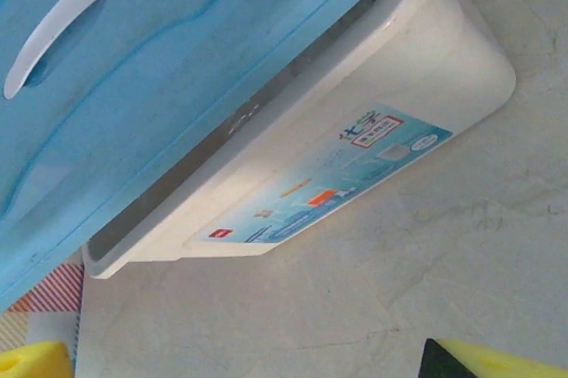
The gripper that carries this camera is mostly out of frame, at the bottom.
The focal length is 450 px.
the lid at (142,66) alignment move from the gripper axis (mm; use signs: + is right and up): [-46, 33]
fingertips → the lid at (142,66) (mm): 154
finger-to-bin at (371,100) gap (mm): 182
